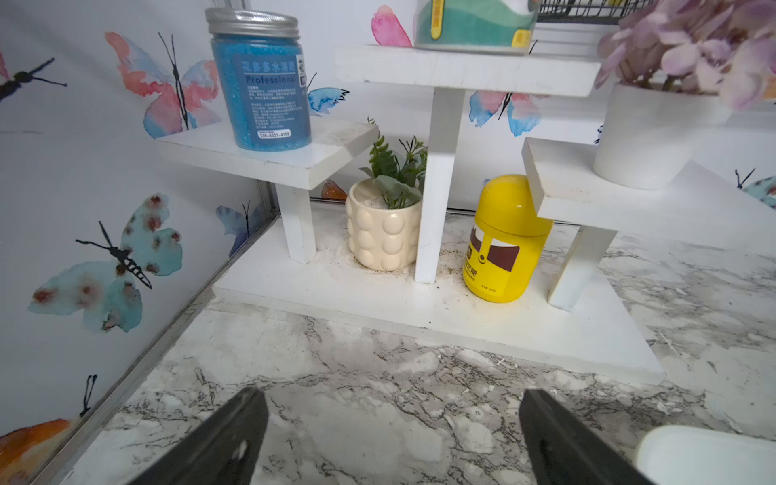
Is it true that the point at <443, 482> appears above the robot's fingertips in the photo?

No.

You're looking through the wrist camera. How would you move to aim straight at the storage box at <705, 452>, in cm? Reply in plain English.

Before approaching the storage box at <705, 452>, the arm must first move 19 cm to the right and 8 cm down.

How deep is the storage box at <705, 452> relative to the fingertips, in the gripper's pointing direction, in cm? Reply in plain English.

The storage box at <705, 452> lies ahead of the gripper tips, along the gripper axis, by 3 cm.

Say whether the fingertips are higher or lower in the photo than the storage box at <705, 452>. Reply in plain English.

In the photo, the fingertips appear higher than the storage box at <705, 452>.

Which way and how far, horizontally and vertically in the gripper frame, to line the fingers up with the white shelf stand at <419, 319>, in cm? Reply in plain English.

The sideways and vertical offset from the gripper's axis to the white shelf stand at <419, 319> is 3 cm to the right and 10 cm down.

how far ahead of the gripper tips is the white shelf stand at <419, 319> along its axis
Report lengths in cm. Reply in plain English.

The fingertips would draw level with the white shelf stand at <419, 319> after a forward move of 16 cm.

